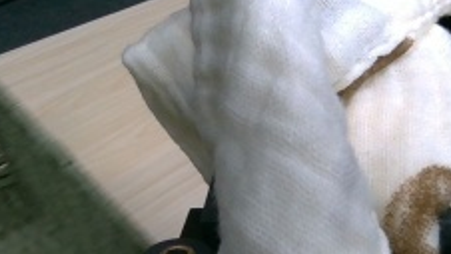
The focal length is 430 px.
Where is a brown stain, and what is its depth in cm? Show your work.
Position in the image: (416, 225)
Opposite edges: (383, 218), (438, 230)
Apparent size = √((438 − 383)² + (230 − 218)²) = 56 px
True size ≈ 1.1 cm
Distance = focal length × true size ÷ apparent size = 430 × 1.1 ÷ 56 = 8.4 cm
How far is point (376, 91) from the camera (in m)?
0.084
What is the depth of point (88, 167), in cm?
35.8
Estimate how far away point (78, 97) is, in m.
0.407
